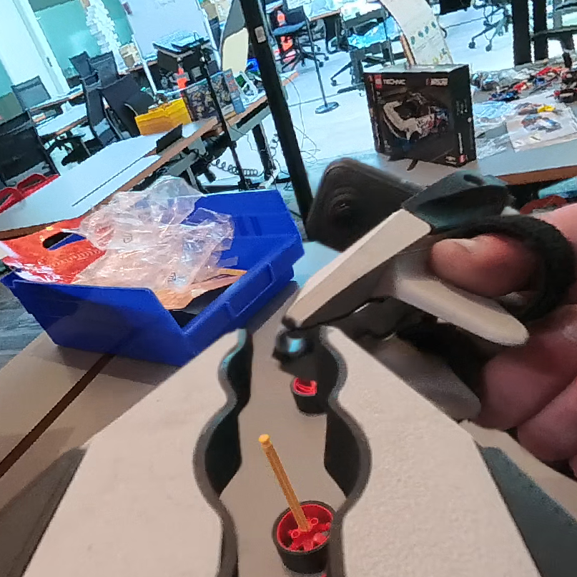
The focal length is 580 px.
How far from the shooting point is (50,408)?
0.599m

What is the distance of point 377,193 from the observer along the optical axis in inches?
11.88

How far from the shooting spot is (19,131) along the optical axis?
181.22 inches

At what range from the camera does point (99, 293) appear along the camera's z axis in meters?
0.581

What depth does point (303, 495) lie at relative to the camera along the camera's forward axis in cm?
38.6
